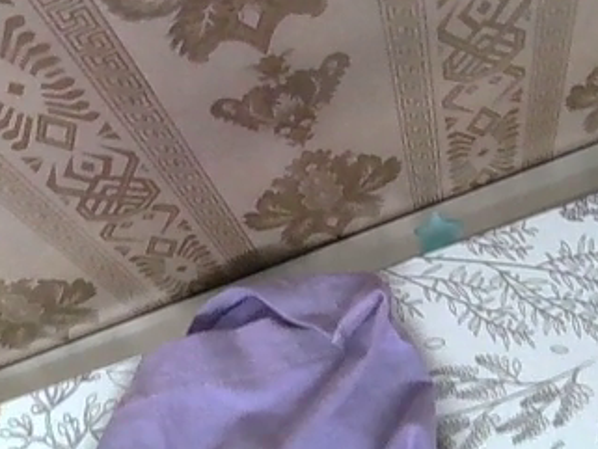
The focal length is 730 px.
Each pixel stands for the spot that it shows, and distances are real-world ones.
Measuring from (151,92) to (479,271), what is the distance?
15.7cm

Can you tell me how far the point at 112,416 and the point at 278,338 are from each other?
0.252 ft

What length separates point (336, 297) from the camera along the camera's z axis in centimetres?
30.5

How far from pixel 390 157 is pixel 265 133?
62mm

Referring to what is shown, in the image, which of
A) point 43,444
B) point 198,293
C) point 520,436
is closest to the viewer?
point 520,436

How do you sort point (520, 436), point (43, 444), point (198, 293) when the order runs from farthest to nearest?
point (198, 293) > point (43, 444) > point (520, 436)

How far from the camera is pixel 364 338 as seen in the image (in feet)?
0.960

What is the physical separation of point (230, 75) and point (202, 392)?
0.135 meters

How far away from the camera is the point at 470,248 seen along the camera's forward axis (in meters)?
0.311

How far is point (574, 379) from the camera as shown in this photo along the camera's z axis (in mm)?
279

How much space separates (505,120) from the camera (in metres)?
0.299

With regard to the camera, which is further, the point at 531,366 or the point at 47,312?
the point at 47,312

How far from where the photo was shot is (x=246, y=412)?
0.963ft

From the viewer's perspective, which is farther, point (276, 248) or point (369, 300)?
point (276, 248)

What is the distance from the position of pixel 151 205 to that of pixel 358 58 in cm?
9.6

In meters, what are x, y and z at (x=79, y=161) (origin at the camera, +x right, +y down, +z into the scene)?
(-0.074, -0.021, 0.240)

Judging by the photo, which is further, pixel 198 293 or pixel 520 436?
pixel 198 293

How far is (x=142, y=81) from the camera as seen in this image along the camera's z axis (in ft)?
0.714

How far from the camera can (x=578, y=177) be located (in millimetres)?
323

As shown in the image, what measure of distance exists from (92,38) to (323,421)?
0.171 metres

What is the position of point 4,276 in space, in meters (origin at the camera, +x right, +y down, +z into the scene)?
(-0.118, 0.021, 0.285)

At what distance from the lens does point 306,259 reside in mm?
333

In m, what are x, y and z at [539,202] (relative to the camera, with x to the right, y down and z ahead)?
(0.105, -0.010, 0.322)
